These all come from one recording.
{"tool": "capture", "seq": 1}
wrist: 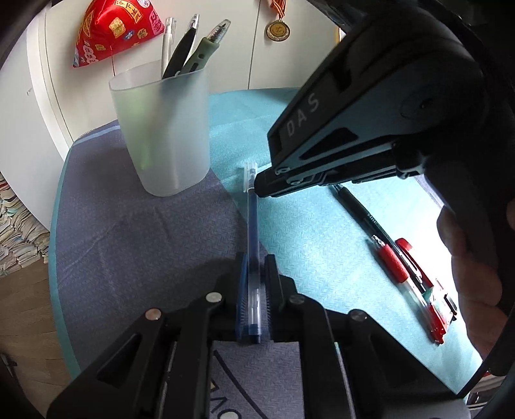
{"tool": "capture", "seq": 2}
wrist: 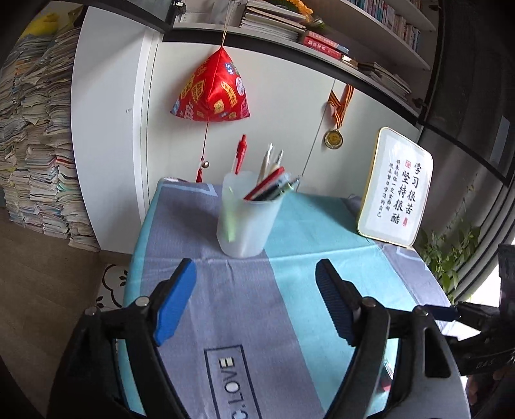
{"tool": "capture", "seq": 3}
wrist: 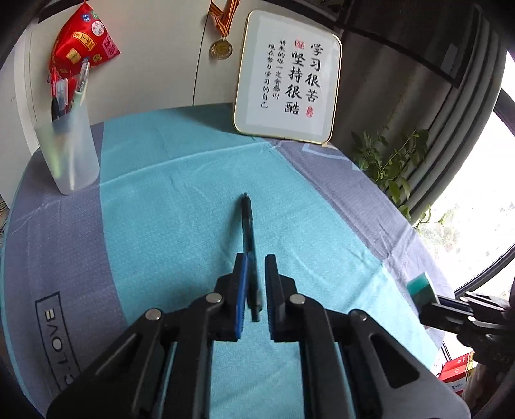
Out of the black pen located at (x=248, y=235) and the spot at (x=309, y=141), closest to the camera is the black pen located at (x=248, y=235).
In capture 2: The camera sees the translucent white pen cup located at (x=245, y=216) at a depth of 22.0 cm.
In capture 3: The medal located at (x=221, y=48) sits 41.0 cm from the camera.
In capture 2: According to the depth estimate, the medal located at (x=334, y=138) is 58.4 cm from the camera.
